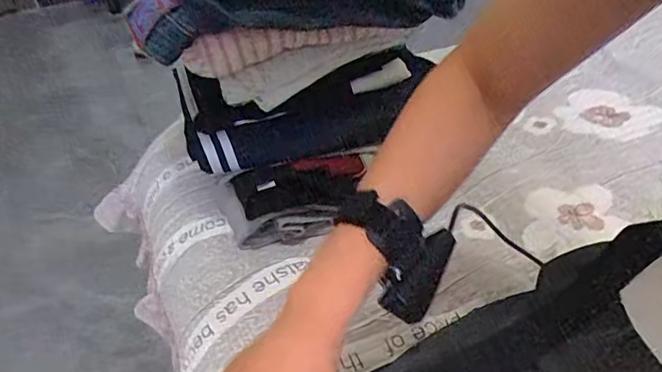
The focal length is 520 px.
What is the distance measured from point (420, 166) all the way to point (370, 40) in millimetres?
294

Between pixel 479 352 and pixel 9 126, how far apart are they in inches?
52.26

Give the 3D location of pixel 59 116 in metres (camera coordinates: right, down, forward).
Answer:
(-0.686, -0.176, 1.321)

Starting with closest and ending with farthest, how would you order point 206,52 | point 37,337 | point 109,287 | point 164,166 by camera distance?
point 206,52 → point 164,166 → point 37,337 → point 109,287

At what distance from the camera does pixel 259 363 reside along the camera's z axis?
32.9cm

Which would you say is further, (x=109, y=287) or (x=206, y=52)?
(x=109, y=287)

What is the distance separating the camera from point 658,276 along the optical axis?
0.339 meters

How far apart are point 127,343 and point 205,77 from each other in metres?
0.715

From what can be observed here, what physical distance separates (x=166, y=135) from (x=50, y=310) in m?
0.517

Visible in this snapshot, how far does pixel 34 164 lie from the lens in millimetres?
1343

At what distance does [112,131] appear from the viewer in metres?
1.425

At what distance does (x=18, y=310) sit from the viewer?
3.320 feet

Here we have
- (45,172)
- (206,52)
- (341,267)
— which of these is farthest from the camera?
(45,172)

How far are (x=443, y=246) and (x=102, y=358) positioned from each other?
0.870 m

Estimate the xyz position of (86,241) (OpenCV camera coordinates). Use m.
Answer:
(-0.533, 0.122, 1.142)

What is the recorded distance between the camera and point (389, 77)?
681 millimetres

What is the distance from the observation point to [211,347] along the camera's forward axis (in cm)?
54.1

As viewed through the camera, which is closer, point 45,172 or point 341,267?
point 341,267

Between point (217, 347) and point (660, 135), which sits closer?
point (217, 347)

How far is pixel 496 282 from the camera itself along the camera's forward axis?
560 mm

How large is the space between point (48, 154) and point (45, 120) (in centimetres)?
9.0

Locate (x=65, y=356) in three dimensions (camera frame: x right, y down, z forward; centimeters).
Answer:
(-50.5, 32.4, 99.4)

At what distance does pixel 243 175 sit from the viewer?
59.3cm
